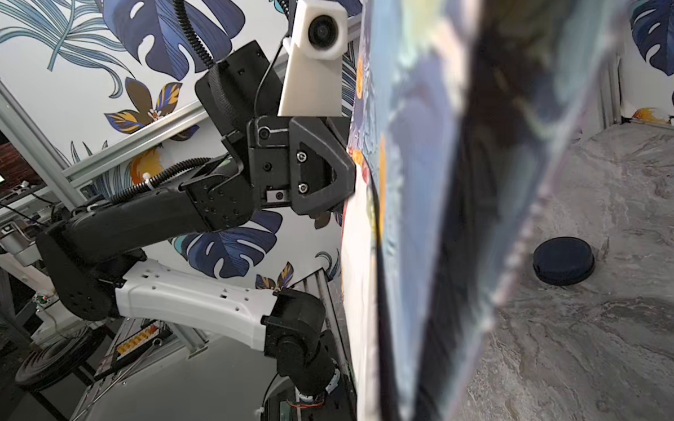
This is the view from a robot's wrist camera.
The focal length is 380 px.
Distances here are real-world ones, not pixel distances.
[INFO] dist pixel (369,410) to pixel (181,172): 405 mm
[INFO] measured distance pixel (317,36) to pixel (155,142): 499 mm
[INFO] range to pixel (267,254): 818 mm
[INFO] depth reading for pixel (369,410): 76 mm
